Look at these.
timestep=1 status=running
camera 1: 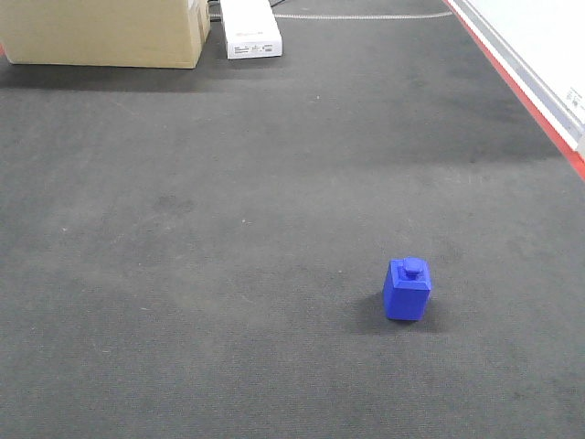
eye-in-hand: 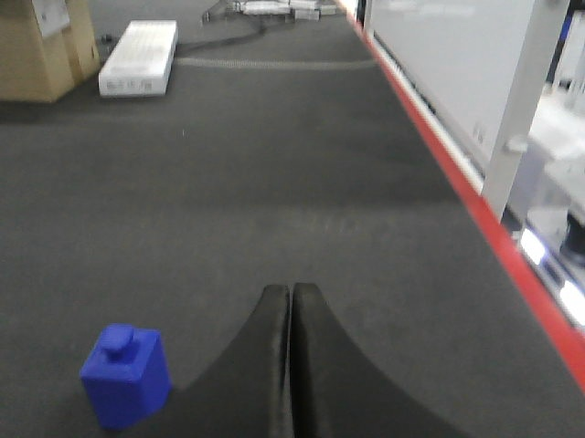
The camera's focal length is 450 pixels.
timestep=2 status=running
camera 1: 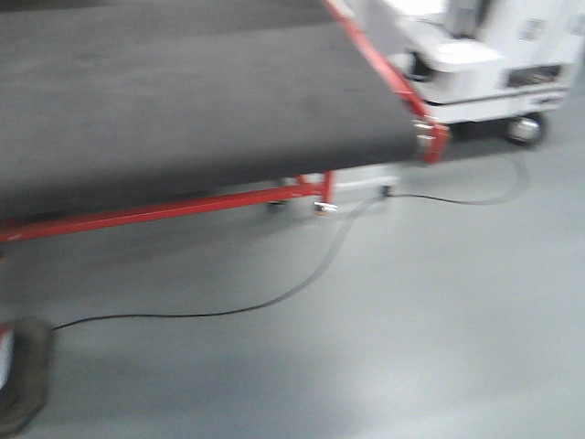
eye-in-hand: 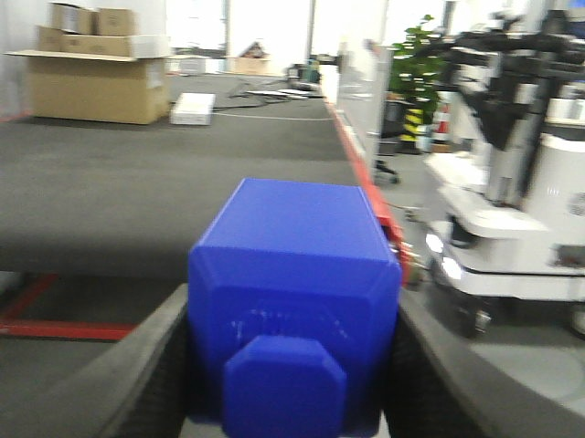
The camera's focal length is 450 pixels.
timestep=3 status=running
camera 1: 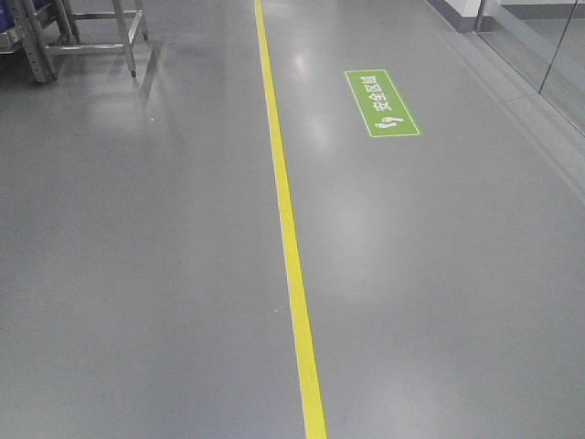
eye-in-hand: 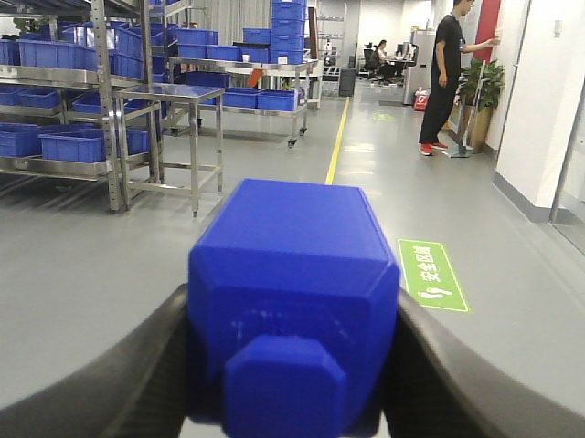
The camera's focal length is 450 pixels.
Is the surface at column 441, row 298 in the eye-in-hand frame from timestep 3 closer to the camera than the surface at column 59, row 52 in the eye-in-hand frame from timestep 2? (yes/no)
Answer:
no
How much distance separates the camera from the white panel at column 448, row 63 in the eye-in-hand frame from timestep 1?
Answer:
85.8 centimeters
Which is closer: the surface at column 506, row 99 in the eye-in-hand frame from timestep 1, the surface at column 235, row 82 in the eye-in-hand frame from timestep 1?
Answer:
the surface at column 506, row 99 in the eye-in-hand frame from timestep 1
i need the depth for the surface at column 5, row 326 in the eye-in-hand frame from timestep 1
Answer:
44.6 centimeters
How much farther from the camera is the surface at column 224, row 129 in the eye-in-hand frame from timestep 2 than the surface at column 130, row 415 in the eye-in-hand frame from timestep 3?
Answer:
169.4 centimeters
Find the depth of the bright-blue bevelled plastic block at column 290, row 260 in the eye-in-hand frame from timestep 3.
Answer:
9.4 centimeters
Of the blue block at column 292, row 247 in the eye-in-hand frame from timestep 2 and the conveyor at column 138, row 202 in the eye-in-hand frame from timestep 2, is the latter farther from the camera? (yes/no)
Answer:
yes
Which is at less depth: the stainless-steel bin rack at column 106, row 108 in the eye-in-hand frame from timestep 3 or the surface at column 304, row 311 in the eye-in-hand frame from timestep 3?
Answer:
the surface at column 304, row 311 in the eye-in-hand frame from timestep 3
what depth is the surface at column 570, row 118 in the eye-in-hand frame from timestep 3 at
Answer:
295.6 centimeters
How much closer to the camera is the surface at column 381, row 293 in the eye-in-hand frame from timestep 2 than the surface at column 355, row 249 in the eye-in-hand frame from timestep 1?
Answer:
46.2 centimeters
